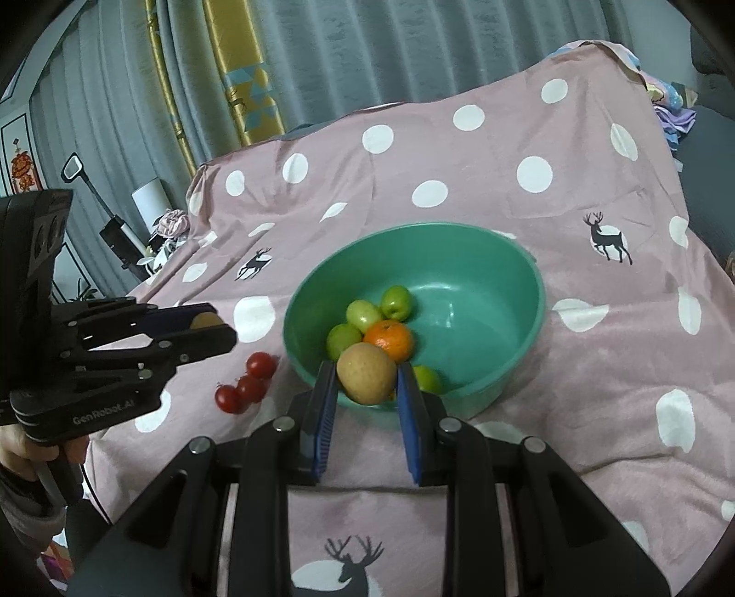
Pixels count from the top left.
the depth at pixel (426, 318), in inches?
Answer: 11.3 in
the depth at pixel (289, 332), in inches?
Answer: 8.3 in
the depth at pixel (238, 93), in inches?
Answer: 30.6 in
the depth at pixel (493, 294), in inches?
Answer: 10.2 in
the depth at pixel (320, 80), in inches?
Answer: 30.6 in
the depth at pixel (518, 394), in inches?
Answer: 7.6 in
